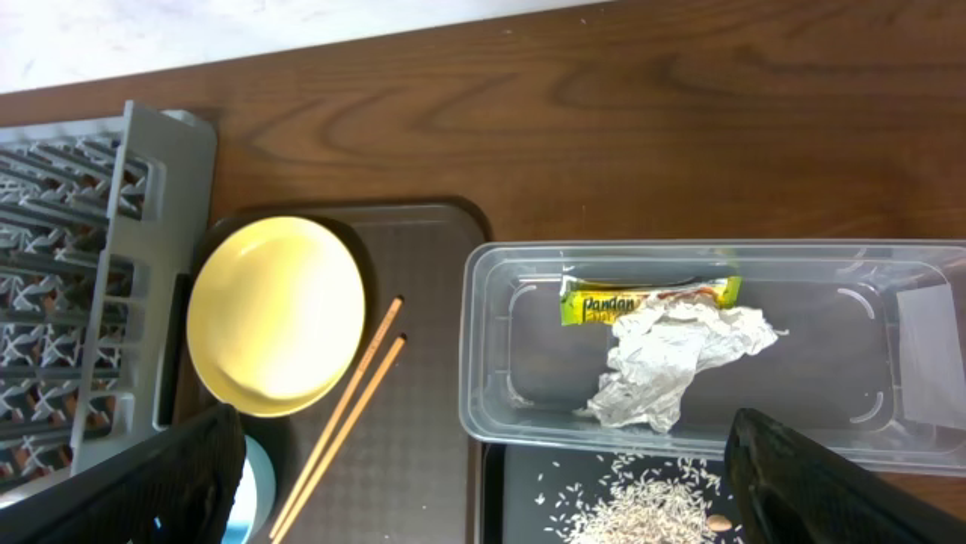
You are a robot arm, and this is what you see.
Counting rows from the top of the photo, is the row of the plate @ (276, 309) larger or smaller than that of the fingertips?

smaller

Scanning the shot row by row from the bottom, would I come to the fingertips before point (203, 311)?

yes

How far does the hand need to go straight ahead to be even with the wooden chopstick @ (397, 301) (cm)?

approximately 32.7 centimetres

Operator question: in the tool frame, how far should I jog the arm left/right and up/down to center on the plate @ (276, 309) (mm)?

left by 200 millimetres; down by 162 millimetres

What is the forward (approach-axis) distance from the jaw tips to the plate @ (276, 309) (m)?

approximately 0.346 metres

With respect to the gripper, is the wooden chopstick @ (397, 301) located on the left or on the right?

left

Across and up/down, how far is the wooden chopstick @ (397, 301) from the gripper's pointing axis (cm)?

left by 7.7 centimetres; down by 14.3 centimetres

